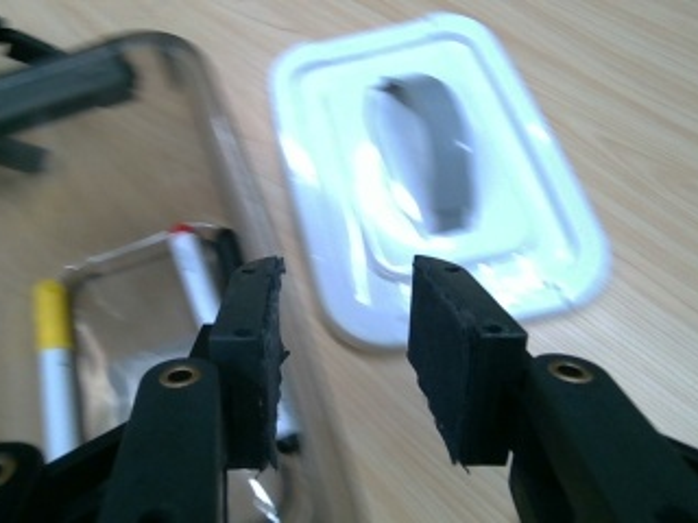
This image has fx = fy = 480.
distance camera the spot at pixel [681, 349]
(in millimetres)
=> Estimated at 270 millimetres.
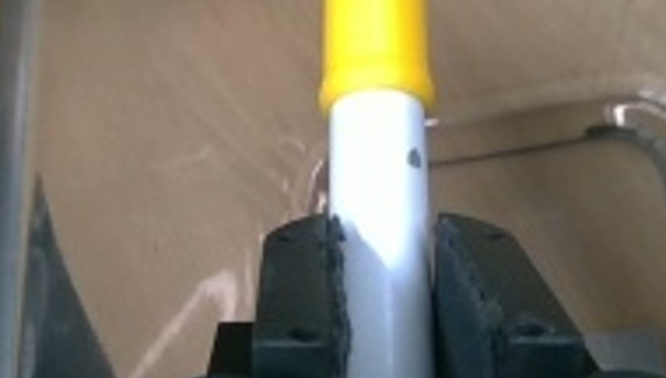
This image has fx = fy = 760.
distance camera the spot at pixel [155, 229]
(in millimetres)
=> Estimated at 259 millimetres.
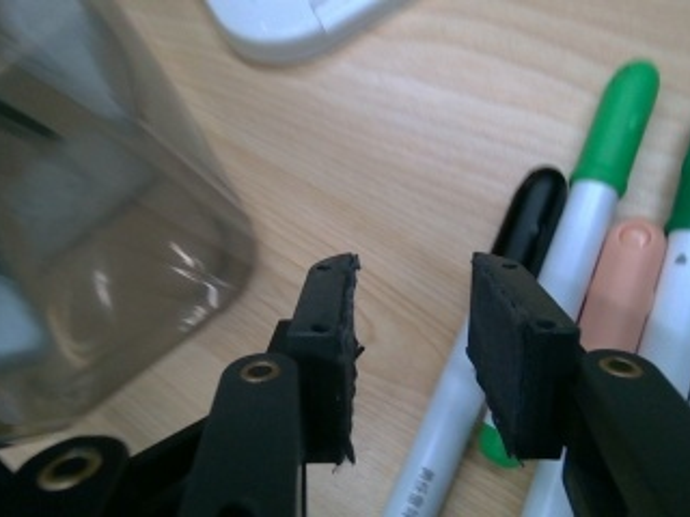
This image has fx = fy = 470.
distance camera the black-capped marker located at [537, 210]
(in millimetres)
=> Estimated at 144 millimetres.
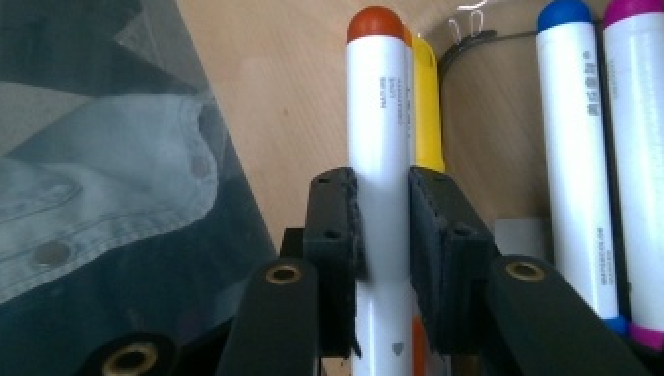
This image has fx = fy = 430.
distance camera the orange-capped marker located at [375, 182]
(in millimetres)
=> Estimated at 94 millimetres.
